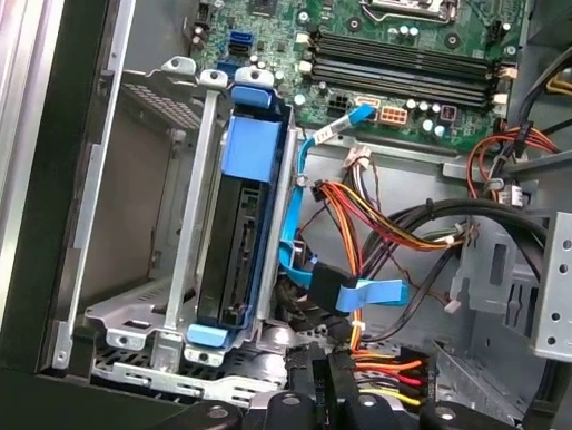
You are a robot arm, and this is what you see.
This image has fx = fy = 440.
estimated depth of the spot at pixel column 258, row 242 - 0.203 metres
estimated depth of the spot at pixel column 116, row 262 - 0.271 metres
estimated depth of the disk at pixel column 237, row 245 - 0.201 metres
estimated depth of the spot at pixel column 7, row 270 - 0.368 metres
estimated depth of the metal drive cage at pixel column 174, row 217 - 0.358 metres
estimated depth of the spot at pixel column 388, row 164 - 0.344 metres
